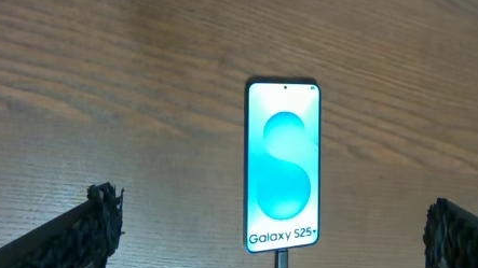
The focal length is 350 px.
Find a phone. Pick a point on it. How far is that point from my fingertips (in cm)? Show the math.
Where the fingertips would meet: at (268, 221), depth ≈ 9.5 cm
Phone: at (283, 98), depth ≈ 33.2 cm
Ahead = object depth − fingertip depth = 33.2 − 9.5 = 23.7 cm
Right of the fingertips ≈ 1.1 cm
Down from the fingertips ≈ -3.3 cm
Total distance = √(ahead² + right² + down²) = √(23.7² + 1.1² + (-3.3)²) = 24.0 cm
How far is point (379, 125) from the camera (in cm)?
38.2
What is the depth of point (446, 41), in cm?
42.2
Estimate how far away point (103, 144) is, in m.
0.28
